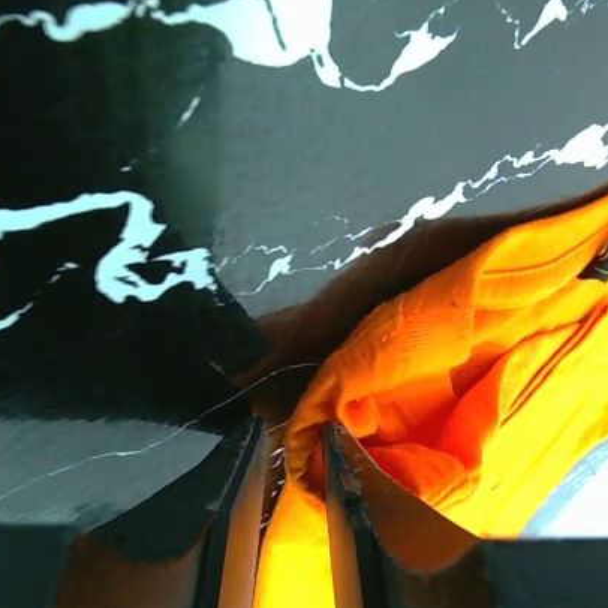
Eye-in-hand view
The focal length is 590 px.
Against the small dark label, is the orange cloth near (481, 382) down or up in the picture? -> Down.
Which direction, right or left, would a robot push the small dark label to get it to the orange cloth near (481, 382)? -> Left.
Does pushing the gripper 0.05 m ahead make its fingertips undershoot the small dark label? (Y/N) -> Y.
